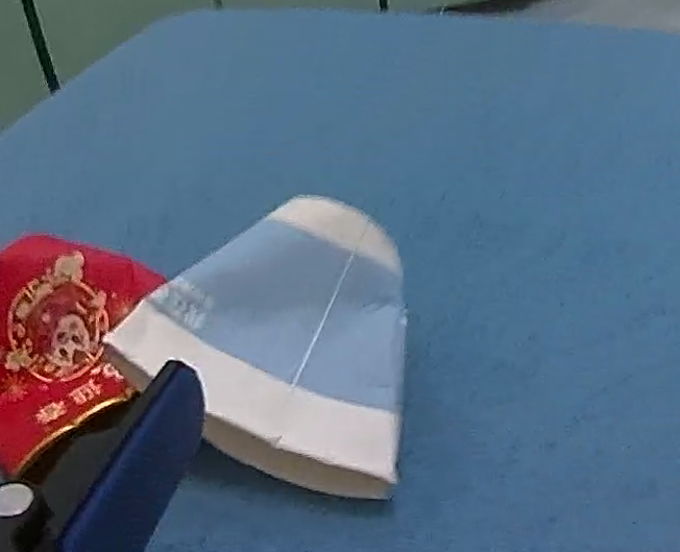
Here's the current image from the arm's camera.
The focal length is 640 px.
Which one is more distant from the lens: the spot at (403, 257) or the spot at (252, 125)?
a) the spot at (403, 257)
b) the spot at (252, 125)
b) the spot at (252, 125)

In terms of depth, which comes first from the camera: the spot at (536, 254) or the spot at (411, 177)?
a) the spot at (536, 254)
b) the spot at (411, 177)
a) the spot at (536, 254)

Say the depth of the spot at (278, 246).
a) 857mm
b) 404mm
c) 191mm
c) 191mm

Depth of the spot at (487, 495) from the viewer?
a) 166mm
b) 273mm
a) 166mm

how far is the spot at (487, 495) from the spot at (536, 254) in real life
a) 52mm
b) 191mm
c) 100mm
c) 100mm

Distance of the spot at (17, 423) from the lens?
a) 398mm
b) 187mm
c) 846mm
b) 187mm

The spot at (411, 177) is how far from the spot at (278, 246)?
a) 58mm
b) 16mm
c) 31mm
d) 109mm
d) 109mm

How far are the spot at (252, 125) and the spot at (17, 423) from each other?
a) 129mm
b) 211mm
b) 211mm

